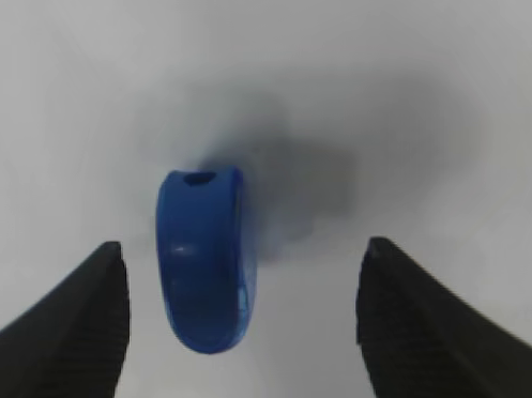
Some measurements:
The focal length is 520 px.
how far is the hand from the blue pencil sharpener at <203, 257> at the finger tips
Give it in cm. 1.0
